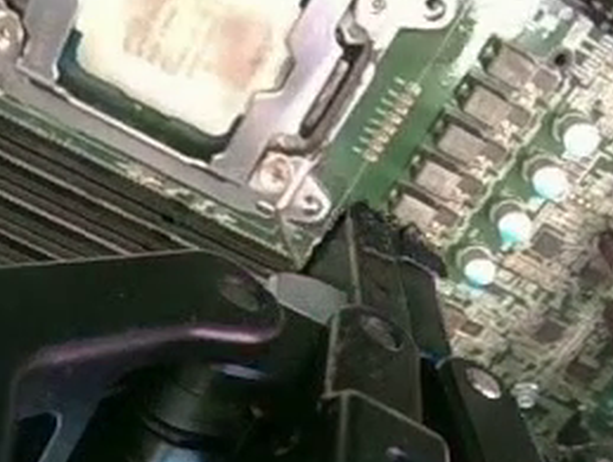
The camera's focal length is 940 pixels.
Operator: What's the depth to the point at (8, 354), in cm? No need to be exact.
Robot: 8
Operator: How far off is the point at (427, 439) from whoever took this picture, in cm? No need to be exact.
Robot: 10
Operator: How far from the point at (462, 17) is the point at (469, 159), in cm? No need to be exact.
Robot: 3
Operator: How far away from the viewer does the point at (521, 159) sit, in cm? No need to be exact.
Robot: 23
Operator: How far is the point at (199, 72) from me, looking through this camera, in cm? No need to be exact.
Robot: 21
